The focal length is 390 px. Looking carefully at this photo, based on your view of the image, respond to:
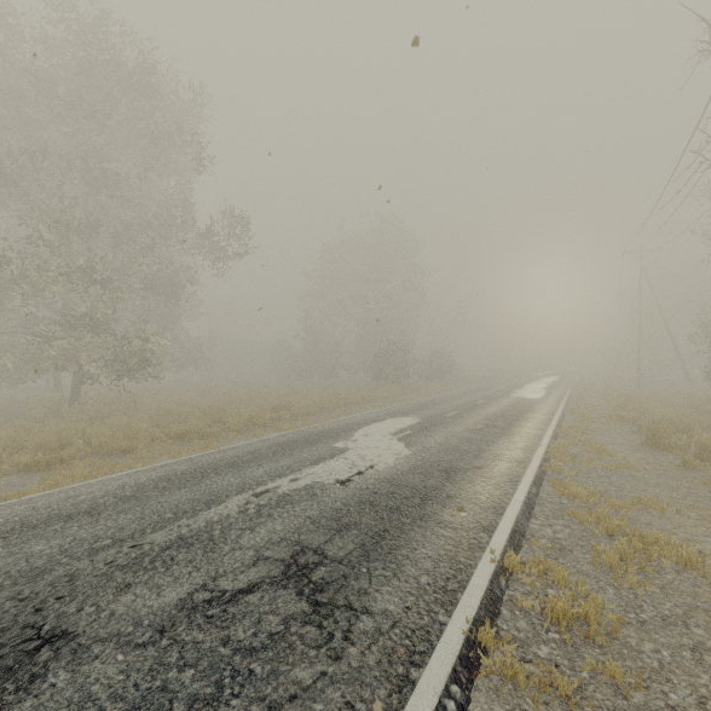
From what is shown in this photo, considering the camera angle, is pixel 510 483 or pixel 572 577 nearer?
pixel 572 577

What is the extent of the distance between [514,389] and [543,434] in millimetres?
15918

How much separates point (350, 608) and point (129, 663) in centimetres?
175

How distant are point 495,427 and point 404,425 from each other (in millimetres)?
2956

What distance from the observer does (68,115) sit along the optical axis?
16498 millimetres

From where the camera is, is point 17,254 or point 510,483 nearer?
point 510,483

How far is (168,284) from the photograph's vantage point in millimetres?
22225

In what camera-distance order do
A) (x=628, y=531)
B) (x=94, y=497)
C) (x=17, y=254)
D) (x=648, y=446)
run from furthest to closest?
1. (x=17, y=254)
2. (x=648, y=446)
3. (x=94, y=497)
4. (x=628, y=531)

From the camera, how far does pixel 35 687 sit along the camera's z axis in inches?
105

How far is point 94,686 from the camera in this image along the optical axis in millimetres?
2685

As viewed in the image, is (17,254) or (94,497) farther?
(17,254)

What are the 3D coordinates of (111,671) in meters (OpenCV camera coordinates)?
(-1.75, 2.28, 2.81)

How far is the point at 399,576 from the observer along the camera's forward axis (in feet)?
13.4

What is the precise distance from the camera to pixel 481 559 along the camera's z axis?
14.7ft

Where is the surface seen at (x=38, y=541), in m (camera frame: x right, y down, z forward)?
(-3.89, 2.28, 4.81)

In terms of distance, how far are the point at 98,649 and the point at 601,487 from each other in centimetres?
808

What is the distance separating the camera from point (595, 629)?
3.54m

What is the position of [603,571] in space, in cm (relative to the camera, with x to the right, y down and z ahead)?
(294, 256, 450)

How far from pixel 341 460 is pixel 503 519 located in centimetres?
376

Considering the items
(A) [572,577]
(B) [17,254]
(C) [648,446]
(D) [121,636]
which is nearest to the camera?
(D) [121,636]

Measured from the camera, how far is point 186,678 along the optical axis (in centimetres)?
276

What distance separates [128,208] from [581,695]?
22277 millimetres
